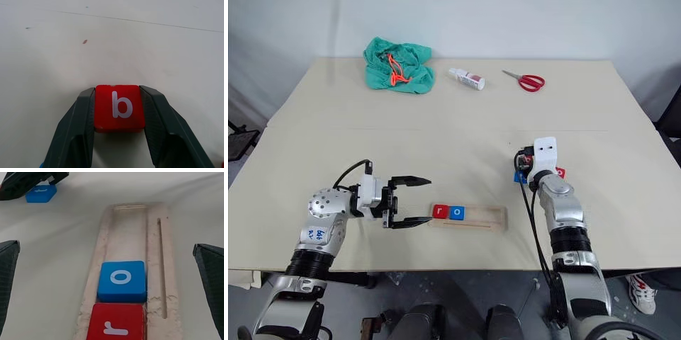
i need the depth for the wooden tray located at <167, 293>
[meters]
0.164 metres
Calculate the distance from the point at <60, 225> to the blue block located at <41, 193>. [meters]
0.068 metres
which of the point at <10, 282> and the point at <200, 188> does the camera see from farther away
The point at <200, 188>
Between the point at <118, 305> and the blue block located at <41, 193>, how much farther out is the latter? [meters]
0.141 metres
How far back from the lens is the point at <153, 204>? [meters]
0.250 metres
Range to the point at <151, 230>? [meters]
0.219 metres
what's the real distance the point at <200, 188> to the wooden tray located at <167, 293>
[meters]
0.161 metres
